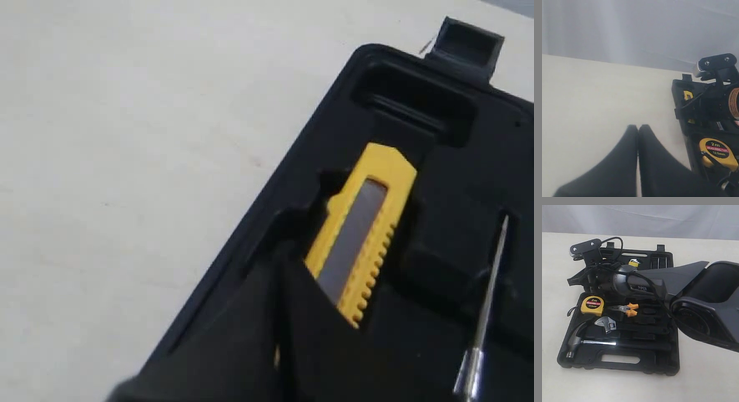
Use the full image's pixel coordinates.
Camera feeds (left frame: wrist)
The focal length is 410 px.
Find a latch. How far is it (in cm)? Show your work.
Location: (471, 41)
Opposite edges: (437, 38), (496, 62)
Span in pixels = √((496 − 437)² + (62 − 38)²) = 64 px
Actual span ≈ 3.0 cm
Distance = focal length × actual span ÷ span in pixels = 410 × 3.0 ÷ 64 = 19.2 cm
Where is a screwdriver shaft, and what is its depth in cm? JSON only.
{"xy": [484, 310], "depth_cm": 13.3}
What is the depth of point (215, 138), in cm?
18.6
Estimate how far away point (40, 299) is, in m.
0.140
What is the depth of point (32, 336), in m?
0.133
